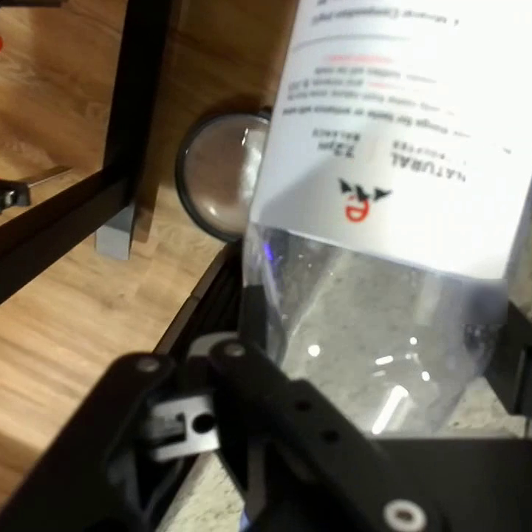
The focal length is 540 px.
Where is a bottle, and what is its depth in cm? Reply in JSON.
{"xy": [423, 82], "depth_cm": 12.6}
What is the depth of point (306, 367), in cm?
16.0
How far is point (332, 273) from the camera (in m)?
0.14
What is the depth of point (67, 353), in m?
1.56
